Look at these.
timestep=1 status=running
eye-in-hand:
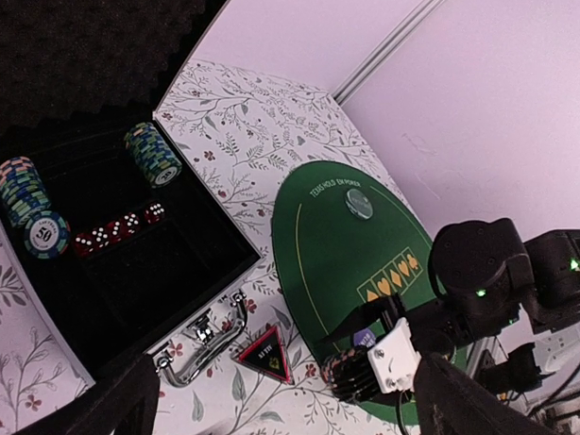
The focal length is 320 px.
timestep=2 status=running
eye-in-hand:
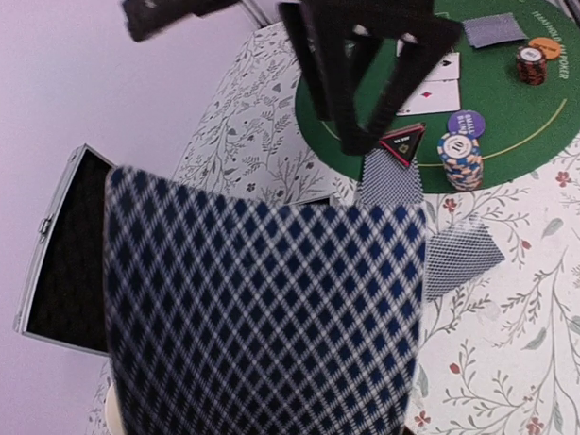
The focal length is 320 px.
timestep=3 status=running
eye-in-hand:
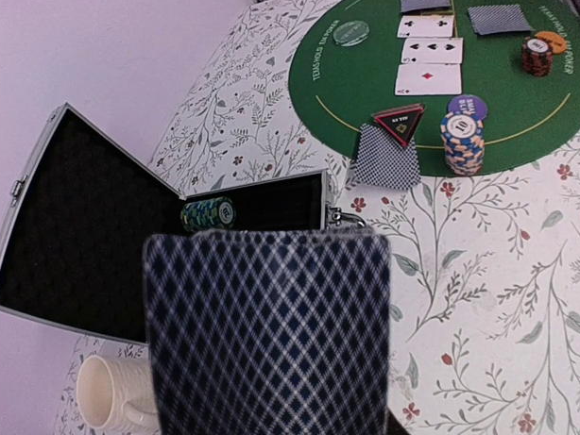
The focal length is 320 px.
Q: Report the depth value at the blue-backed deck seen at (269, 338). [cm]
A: 5.8
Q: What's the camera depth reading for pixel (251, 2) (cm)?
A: 72.5
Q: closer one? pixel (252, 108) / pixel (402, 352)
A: pixel (402, 352)
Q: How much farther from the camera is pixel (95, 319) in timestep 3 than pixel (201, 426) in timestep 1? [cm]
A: 6.3
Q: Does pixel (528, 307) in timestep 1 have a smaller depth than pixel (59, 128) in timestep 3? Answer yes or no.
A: Yes
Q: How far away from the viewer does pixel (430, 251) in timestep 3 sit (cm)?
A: 28.1
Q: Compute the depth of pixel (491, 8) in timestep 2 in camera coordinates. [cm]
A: 37.9
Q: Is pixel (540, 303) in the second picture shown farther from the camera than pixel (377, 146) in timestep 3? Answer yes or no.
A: No
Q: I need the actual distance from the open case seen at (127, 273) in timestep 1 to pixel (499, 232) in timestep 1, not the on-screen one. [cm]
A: 29.4
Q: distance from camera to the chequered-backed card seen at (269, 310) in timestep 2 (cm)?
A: 5.2
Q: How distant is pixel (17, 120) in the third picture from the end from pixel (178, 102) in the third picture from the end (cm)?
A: 25.5
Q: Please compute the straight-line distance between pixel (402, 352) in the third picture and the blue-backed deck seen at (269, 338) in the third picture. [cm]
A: 24.1
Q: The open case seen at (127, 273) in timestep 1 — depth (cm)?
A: 24.7
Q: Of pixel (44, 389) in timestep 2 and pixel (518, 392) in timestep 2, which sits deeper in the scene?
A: pixel (44, 389) in timestep 2
